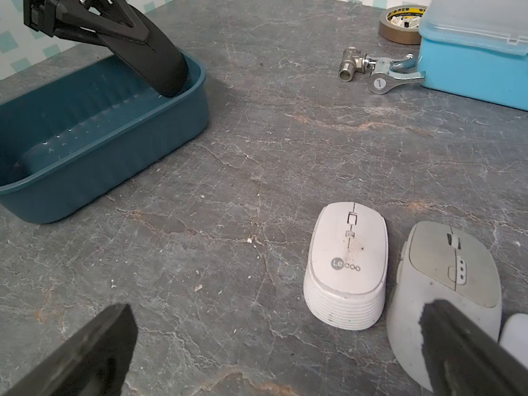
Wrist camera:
Prompt: In the camera's view, shifting the gripper which way, left or right, would widen the sideways gap to the glossy white mouse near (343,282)? Return JSON.
Response: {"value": "left"}

Prompt: In a sideways sweep starting at the far left edge of the camera view, does the gripper line up with the glossy white mouse before or after its current spot? Return JSON.
Response: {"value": "after"}

Prompt: Suppose the dark teal storage box near (50,148) gets nudged to the right in the picture; would it end up more centred? Return JSON.
Response: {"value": "yes"}

Prompt: In a right-to-left scan of the image, is the dark teal storage box near (50,148) met after or before the midpoint? Return JSON.
Response: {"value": "after"}

